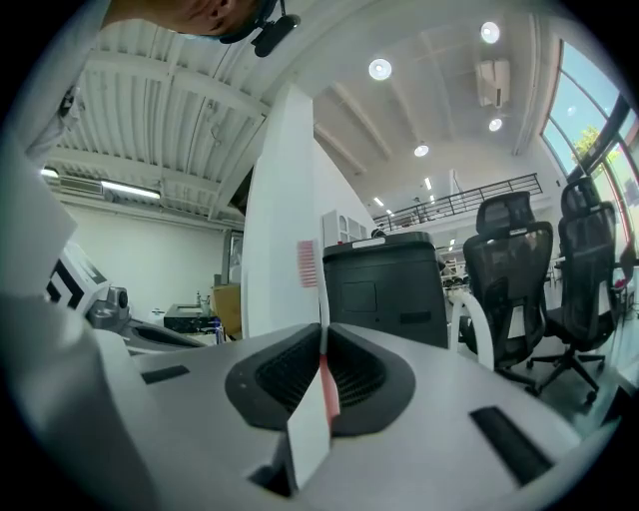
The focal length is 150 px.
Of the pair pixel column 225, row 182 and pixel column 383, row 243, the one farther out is pixel column 225, row 182.
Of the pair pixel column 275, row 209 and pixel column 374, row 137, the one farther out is pixel column 374, row 137.
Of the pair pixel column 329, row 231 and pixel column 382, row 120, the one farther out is pixel column 382, row 120.
